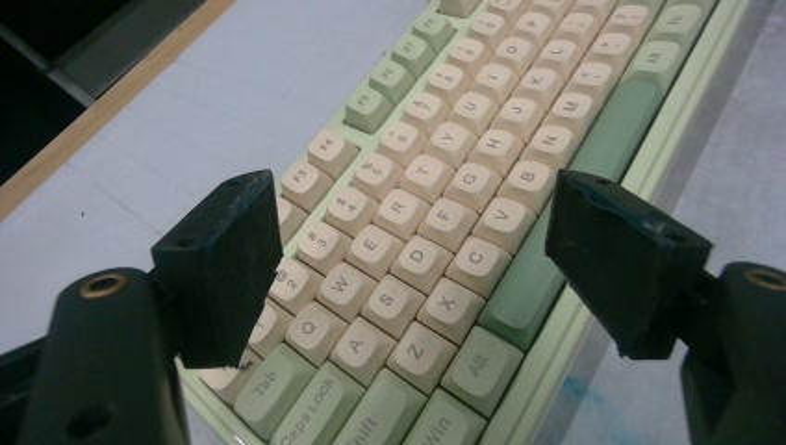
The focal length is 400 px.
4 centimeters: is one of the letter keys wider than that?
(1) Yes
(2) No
(2) No
